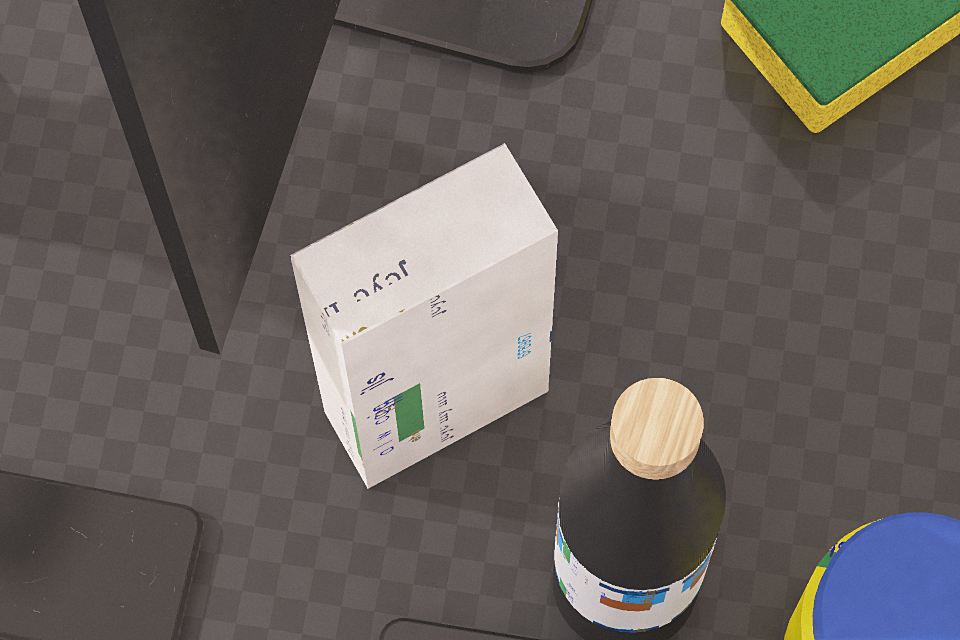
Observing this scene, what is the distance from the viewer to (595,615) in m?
1.01

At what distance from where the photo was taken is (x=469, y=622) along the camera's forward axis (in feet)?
3.50

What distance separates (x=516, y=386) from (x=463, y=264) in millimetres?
162

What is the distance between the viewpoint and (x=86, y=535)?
107.2 centimetres

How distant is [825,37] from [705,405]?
0.17 metres

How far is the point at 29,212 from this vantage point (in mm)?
1126

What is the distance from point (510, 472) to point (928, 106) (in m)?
0.25

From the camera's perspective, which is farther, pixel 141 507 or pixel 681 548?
pixel 141 507

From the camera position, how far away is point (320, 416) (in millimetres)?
1096

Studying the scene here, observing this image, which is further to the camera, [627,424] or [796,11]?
[796,11]

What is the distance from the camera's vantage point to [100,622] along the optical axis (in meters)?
1.06

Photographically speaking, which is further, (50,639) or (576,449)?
(50,639)

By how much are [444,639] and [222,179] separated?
10.16 inches

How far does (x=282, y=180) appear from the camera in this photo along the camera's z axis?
1130mm

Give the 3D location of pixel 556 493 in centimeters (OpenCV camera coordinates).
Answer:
(3.2, 7.2, 108.5)

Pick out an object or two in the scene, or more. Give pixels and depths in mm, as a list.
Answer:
- box (431, 313): 924 mm

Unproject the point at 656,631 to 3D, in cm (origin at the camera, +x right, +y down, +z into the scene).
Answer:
(7.0, 12.3, 103.2)

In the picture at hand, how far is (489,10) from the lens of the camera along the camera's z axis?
3.755 ft
